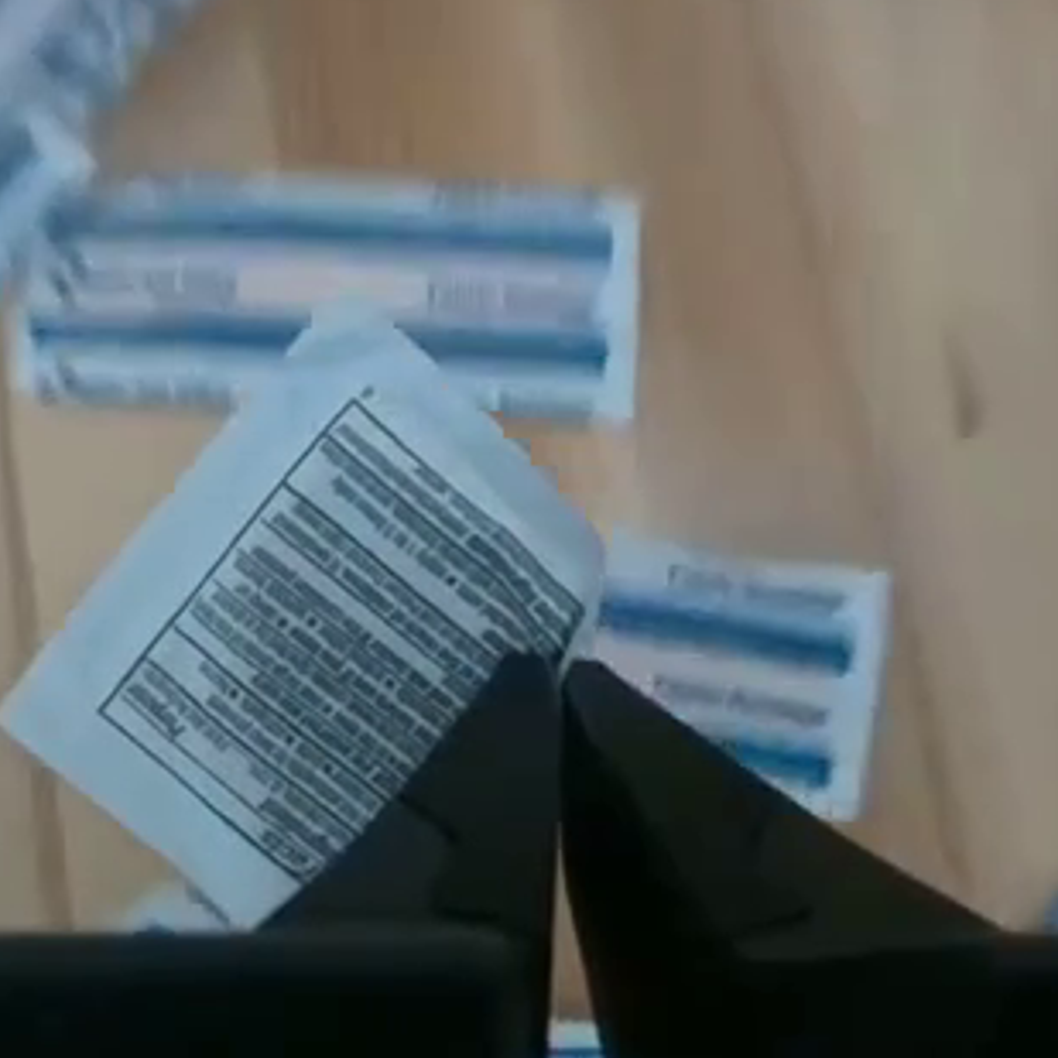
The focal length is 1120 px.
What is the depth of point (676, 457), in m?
0.168
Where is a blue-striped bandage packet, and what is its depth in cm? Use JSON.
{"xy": [193, 268], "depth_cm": 16.5}
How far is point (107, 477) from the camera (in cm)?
16.3
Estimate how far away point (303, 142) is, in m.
0.168
